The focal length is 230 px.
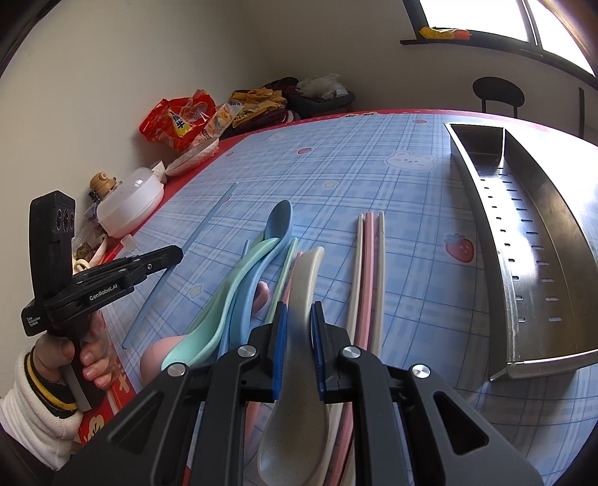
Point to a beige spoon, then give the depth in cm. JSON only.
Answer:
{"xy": [305, 277], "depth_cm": 13.2}

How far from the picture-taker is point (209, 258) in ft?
0.808

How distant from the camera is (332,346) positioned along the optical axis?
85 mm

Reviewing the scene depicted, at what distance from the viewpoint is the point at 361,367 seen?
6.9 centimetres

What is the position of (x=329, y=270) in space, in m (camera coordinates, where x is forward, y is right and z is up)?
(0.177, 0.025, -0.017)

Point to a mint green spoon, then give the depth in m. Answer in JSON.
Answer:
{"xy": [221, 299], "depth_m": 0.163}

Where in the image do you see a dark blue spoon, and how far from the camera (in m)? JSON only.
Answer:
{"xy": [279, 221], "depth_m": 0.217}

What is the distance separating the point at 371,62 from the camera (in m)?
0.820

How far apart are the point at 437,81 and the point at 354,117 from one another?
2.571 feet

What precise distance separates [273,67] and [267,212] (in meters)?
1.303

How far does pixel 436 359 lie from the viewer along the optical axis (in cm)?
10.2

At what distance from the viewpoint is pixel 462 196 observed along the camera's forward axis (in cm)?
17.7

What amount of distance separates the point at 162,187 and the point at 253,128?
1.443 ft

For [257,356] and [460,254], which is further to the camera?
[460,254]

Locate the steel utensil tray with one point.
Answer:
(523, 239)

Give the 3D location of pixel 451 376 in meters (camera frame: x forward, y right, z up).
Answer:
(0.091, 0.085, -0.070)

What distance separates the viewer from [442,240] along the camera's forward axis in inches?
6.10

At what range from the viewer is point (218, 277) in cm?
21.8

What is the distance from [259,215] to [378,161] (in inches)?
6.55

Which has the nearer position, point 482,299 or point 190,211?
point 482,299

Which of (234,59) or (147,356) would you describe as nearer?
(147,356)
